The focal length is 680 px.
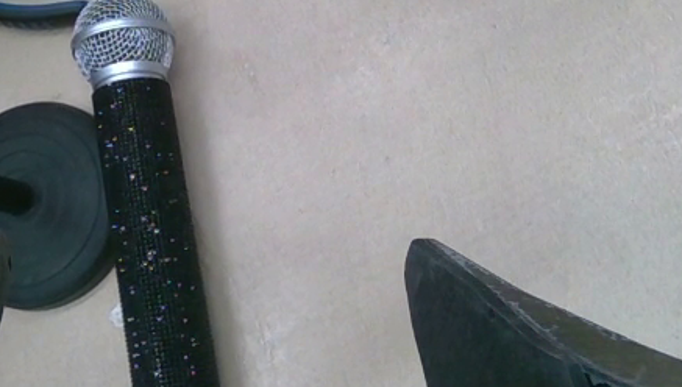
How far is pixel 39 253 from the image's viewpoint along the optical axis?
0.320m

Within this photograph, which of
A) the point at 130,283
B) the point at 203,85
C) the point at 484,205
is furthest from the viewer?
the point at 203,85

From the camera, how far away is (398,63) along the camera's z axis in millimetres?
331

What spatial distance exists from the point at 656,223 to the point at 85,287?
26.1cm

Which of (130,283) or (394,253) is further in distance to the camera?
(394,253)

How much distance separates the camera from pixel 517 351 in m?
0.096

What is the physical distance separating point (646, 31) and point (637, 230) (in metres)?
0.089

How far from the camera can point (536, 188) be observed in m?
0.315

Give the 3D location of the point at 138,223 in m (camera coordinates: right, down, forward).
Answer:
(-0.091, 0.014, 0.296)

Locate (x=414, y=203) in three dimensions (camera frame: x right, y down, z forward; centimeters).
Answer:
(3.2, 0.4, 32.0)

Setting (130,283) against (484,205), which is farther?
(484,205)

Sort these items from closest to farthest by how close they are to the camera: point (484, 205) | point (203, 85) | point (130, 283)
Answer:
point (130, 283) → point (484, 205) → point (203, 85)

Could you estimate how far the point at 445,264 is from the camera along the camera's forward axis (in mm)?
128

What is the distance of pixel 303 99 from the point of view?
13.16 inches

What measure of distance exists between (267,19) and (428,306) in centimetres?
24.2

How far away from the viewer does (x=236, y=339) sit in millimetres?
321

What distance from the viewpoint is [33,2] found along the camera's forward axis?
1.190ft

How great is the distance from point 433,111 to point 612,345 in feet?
0.783

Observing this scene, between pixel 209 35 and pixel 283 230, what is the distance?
0.111 m

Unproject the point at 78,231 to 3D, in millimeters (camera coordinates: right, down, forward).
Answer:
(-129, 19, 319)

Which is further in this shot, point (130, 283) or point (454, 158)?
point (454, 158)

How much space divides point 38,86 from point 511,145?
25.0 cm

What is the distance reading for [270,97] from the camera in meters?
0.337
